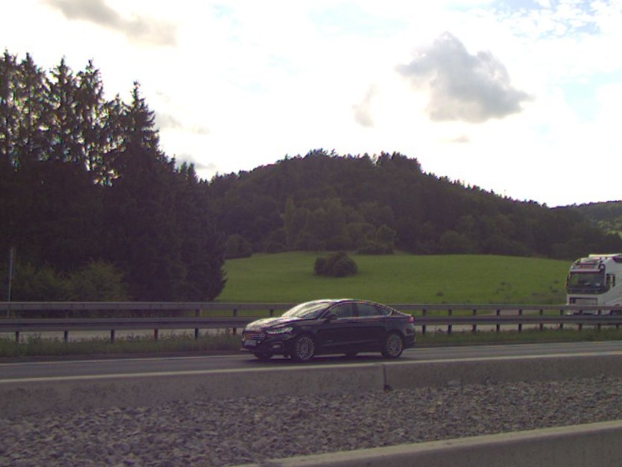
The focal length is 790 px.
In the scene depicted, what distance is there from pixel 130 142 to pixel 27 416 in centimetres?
5906

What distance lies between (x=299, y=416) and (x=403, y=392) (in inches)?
48.1

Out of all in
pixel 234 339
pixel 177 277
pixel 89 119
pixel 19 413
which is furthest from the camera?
pixel 177 277

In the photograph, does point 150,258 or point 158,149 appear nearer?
point 150,258

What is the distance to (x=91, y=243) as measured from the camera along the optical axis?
193 ft

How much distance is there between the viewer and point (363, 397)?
5473 mm

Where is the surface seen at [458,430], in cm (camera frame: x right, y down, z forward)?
(85, 111, 467)

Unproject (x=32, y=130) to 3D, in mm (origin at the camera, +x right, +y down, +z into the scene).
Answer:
(-21697, -7690, 59971)

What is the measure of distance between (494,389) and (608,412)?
2.79 feet

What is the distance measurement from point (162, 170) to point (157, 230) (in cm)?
1590

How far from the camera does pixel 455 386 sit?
20.1ft

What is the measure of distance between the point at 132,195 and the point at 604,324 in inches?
1461

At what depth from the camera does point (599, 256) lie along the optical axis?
158 feet

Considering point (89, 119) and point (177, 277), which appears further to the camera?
point (177, 277)

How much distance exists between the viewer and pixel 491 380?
21.9 feet

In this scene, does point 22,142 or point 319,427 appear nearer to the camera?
point 319,427

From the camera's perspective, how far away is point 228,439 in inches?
157

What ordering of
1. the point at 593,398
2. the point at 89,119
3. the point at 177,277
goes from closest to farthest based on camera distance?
the point at 593,398 < the point at 89,119 < the point at 177,277

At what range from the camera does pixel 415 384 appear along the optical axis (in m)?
6.15

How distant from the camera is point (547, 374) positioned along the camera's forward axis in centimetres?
738

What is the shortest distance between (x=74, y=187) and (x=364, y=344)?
160ft

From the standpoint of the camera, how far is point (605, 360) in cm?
814

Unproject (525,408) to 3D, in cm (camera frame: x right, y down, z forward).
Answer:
(142, 113, 539)
